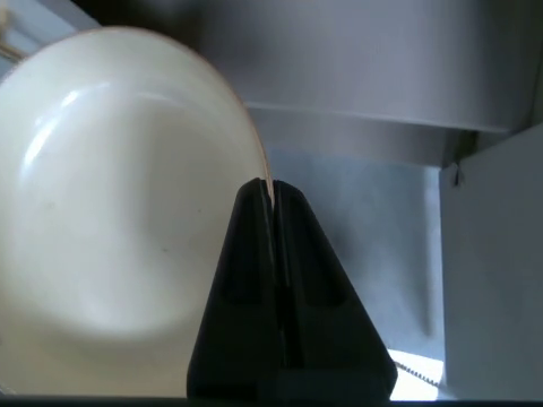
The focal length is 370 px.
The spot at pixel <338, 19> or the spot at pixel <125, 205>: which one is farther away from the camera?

spot at pixel <338, 19>

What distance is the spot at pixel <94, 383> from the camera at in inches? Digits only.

6.0

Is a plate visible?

yes

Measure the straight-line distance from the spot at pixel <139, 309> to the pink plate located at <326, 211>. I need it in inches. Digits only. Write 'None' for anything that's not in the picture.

None

